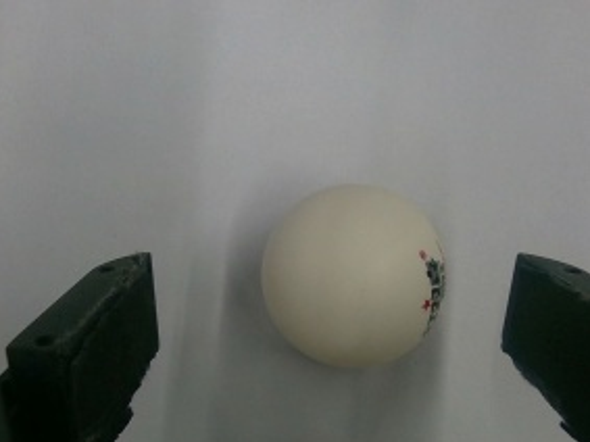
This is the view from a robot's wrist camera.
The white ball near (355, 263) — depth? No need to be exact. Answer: 85mm
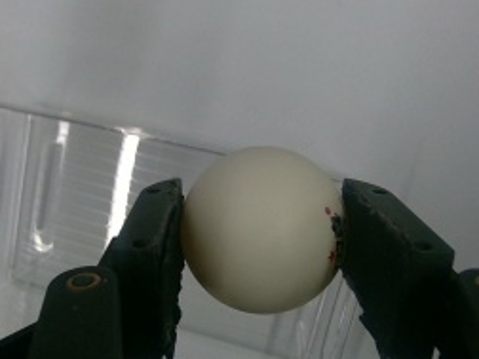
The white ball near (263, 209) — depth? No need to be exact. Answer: 79mm
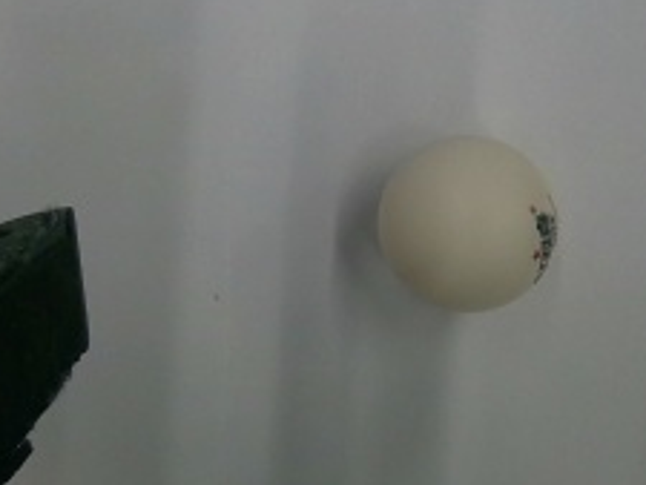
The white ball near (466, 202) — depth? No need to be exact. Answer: 128mm
